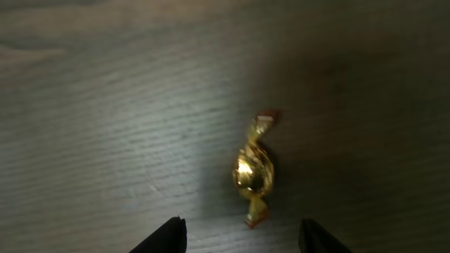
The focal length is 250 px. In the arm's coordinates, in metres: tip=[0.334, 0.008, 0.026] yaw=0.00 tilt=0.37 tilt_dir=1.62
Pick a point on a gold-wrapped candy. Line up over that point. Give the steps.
Gold-wrapped candy: at (253, 172)
Spot straight below the gripper: (248, 193)
Offset right in the picture: about 0.002 m
Offset up in the picture: about 0.012 m
Picture right, in the arm's axes = (cos(yaw), sin(yaw)) = (cos(0.00), sin(0.00)) = (1.000, 0.000)
Picture up, in the arm's axes = (-sin(yaw), cos(yaw)) = (0.000, 1.000)
Move = offset right * picture right + offset up * picture up = 0.002 * (1.000, 0.000) + 0.012 * (0.000, 1.000) = (0.002, 0.012) m
Target = tip + move = (0.334, 0.008) + (0.002, 0.012) = (0.336, 0.020) m
Length of the move = sqrt(0.002^2 + 0.012^2) = 0.012 m
Lined up to begin with (within 0.02 m)? 0.012 < 0.02, so yes
